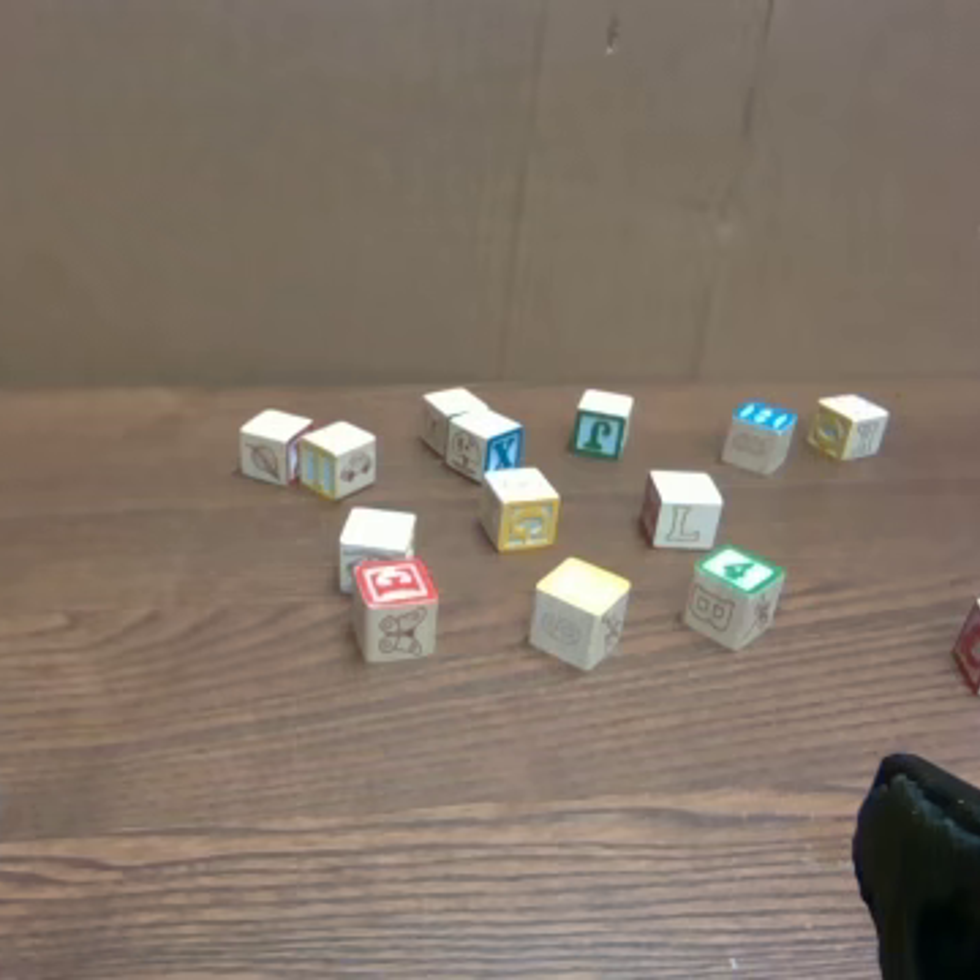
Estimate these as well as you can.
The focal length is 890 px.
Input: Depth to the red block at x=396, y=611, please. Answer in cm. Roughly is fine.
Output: 36
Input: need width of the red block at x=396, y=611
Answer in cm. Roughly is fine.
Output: 3
